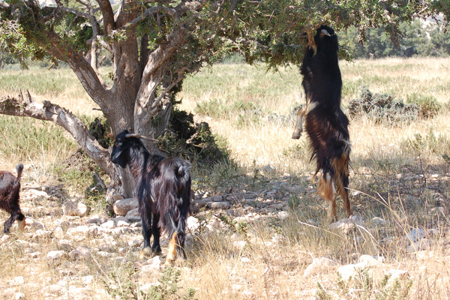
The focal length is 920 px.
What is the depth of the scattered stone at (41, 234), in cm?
1109.0
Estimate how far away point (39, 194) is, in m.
14.92
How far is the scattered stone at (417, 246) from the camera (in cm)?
913.3
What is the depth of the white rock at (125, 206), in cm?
1328.9
